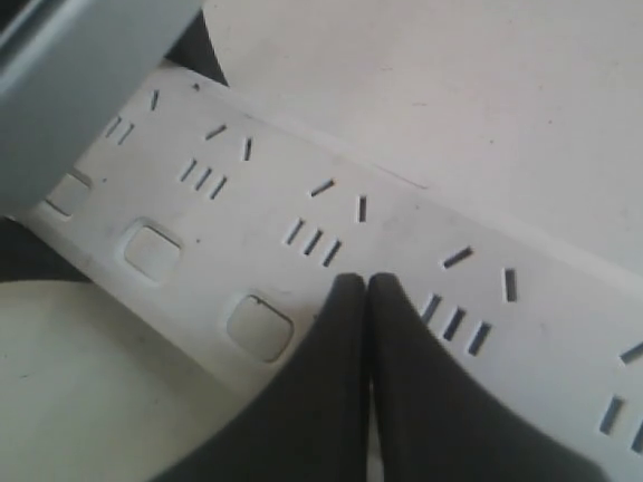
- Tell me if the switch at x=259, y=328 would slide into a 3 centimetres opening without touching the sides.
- yes
